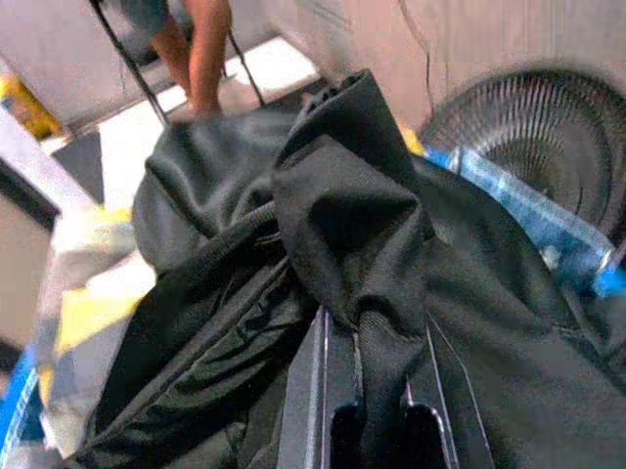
- sensor-to-spot at pixel (268, 275) distance: 10.5 cm
- the spot at pixel (351, 187) observed depth: 8.1 cm
- more remote of the spot at pixel (233, 149) and the spot at pixel (408, 265): The spot at pixel (233, 149)
- the spot at pixel (141, 359)-the spot at pixel (428, 333) closer to camera: The spot at pixel (428, 333)
- sensor-to-spot at pixel (498, 333) distance: 9.7 cm
